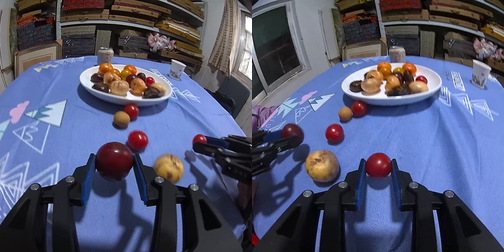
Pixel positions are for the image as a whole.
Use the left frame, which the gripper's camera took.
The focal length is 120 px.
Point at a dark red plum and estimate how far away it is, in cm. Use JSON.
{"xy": [114, 161], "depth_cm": 10.2}
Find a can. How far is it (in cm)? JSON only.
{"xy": [105, 55], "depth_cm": 40.6}
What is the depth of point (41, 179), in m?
0.13
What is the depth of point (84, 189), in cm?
6.8
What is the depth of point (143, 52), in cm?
122.8
